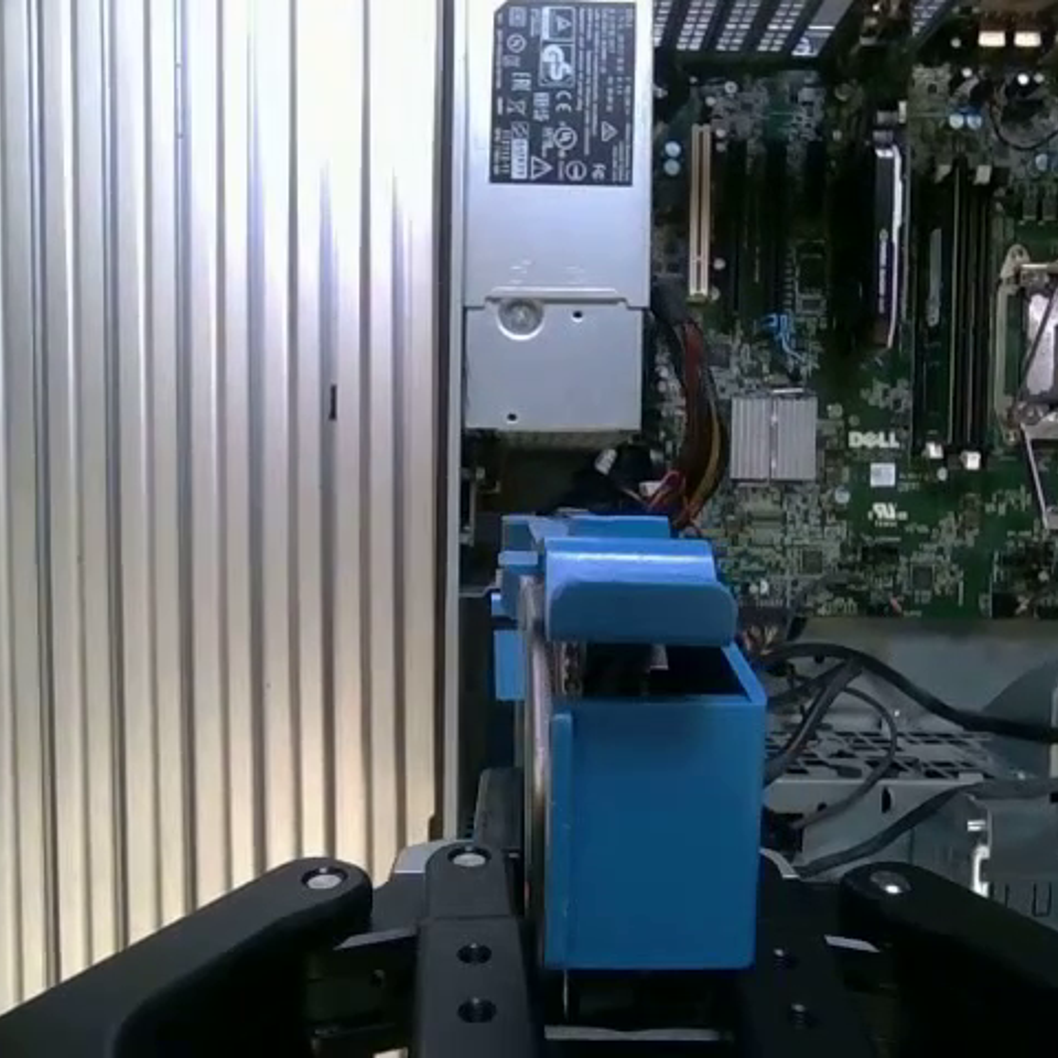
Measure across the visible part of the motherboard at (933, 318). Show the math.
Real size ≈ 28.3 cm
Endpoints: (933, 67), (933, 616)
Size in the image = 616 - 67 = 549 px
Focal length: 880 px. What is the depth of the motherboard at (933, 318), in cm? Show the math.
Depth = focal length × real size / size in the image = 880 × 28.3 / 549 = 45.4 cm
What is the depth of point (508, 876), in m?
0.109
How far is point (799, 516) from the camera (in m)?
0.455
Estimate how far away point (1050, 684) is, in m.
0.382
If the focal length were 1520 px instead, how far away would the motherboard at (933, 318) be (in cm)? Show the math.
Depth = focal length × real size / size in the image = 1520 × 28.3 / 549 = 78.4 cm
